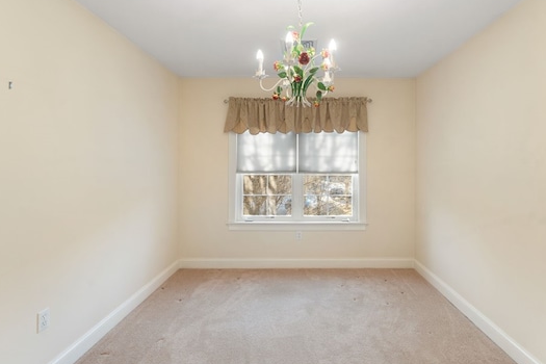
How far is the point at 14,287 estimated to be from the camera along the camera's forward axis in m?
1.89

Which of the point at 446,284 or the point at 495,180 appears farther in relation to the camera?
the point at 446,284

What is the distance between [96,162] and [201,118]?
1855mm

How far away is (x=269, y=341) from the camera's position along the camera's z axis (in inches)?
98.8

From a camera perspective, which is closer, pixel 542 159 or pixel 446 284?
pixel 542 159

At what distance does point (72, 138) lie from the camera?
7.55 ft

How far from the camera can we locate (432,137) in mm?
3564

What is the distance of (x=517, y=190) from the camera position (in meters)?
2.16

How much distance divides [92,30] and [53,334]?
2.21m

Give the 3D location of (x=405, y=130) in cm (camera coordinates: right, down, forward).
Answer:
(180, -70, 408)

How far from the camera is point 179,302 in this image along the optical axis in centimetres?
327

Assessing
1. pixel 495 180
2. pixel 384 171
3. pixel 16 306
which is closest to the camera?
pixel 16 306

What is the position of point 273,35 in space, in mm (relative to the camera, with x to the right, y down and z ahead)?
(6, -1320, 2765)

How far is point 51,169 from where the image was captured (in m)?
2.12

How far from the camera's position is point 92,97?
8.22 feet

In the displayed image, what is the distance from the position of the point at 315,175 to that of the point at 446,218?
5.54 ft

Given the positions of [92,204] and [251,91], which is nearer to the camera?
[92,204]

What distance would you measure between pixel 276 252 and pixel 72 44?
3132 mm

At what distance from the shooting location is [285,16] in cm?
239

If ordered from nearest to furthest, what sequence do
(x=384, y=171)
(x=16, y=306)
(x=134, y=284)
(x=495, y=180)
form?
(x=16, y=306), (x=495, y=180), (x=134, y=284), (x=384, y=171)

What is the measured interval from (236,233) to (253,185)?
0.68 metres

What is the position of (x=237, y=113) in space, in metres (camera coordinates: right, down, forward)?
(-0.46, -0.90, 4.11)

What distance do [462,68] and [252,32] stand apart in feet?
6.70
